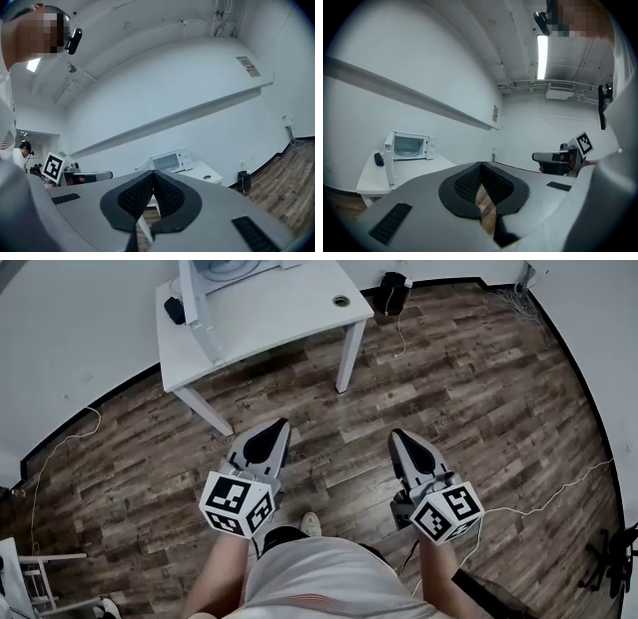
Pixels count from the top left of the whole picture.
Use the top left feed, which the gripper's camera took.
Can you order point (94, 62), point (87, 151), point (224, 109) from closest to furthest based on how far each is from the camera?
point (224, 109) → point (94, 62) → point (87, 151)

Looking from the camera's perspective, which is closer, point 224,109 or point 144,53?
point 224,109

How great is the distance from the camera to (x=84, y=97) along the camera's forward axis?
1.769 metres

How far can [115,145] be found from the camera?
148.8 centimetres

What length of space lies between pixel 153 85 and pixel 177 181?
4.750 feet

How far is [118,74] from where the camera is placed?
5.132 feet

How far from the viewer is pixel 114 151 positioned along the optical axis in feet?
4.829

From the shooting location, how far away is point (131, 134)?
144.3 cm

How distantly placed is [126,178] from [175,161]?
1177 mm

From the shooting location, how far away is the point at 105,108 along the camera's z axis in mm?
1486

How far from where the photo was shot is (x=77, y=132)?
163.2 cm

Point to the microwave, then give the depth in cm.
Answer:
(168, 161), 114.3 cm

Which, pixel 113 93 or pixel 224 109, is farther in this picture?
pixel 113 93

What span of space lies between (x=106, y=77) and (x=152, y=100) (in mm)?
1454

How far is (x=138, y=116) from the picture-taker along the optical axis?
128.7 centimetres

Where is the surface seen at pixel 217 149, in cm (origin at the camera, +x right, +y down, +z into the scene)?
(91.9, 34.8, 108.2)

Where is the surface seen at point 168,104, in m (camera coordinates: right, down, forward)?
(0.168, -0.324, 1.212)

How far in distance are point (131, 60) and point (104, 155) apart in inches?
85.22
